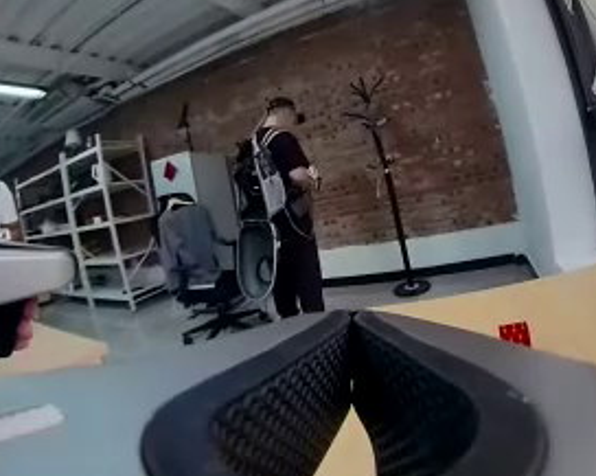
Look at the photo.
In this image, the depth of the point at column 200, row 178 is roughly 10.0 feet.
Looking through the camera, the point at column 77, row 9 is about 7.4 feet away.
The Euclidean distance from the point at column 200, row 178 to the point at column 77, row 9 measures 6.3 feet.
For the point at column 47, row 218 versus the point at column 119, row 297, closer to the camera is the point at column 119, row 297.
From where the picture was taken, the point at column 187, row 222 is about 8.4 feet away.
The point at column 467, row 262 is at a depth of 8.7 feet.
